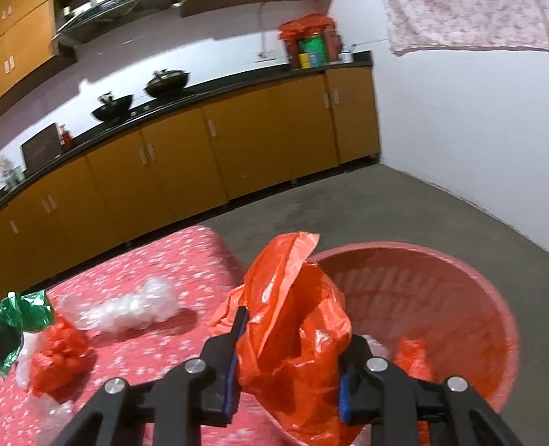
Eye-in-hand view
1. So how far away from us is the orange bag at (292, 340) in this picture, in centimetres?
Relative to the camera, the orange bag at (292, 340) sits at a depth of 8.7 centimetres.
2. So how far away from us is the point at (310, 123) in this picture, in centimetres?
Relative to the camera, the point at (310, 123) sits at a depth of 165.7 centimetres.
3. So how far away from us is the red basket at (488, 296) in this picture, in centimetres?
Relative to the camera, the red basket at (488, 296) sits at a depth of 22.0 centimetres.
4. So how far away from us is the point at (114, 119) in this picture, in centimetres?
Relative to the camera, the point at (114, 119) sits at a depth of 149.8 centimetres.
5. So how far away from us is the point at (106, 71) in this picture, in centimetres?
Relative to the camera, the point at (106, 71) sits at a depth of 155.1 centimetres.
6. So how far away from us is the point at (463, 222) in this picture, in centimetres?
Relative to the camera, the point at (463, 222) sits at a depth of 110.4 centimetres.
